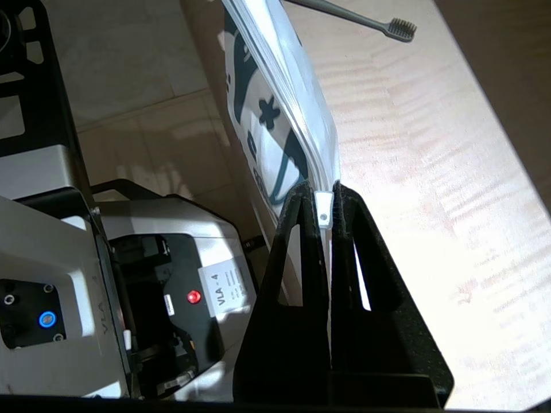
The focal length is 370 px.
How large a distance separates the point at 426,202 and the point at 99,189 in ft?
2.480

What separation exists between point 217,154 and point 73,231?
774 millimetres

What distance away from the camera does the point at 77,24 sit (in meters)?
1.217

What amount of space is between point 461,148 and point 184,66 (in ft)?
3.529

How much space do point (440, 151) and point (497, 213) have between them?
0.215ft

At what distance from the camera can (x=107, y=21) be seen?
48.13 inches

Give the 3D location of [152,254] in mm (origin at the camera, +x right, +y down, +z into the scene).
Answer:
(-265, 102, 807)

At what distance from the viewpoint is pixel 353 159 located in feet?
0.950

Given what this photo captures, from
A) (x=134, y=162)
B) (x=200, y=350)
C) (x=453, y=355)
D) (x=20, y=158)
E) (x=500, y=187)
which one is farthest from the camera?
(x=134, y=162)

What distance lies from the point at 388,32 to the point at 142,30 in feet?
3.712

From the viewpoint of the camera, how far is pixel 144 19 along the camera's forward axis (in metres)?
1.231

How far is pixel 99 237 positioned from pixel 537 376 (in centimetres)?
43.5

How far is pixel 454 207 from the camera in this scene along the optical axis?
28.3 cm

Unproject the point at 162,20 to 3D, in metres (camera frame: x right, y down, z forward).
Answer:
(-0.374, -0.616, 1.233)

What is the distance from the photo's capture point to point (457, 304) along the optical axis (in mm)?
265

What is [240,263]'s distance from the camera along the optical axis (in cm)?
77.4

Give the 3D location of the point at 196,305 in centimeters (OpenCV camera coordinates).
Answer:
(-15.9, 19.9, 75.2)

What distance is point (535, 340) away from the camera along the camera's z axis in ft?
0.855

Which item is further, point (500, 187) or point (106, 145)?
point (106, 145)

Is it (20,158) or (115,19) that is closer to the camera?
(20,158)

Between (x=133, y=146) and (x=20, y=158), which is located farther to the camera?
(x=133, y=146)

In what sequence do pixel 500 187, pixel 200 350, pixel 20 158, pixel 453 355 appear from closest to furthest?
pixel 453 355
pixel 500 187
pixel 20 158
pixel 200 350

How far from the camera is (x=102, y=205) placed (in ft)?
2.660
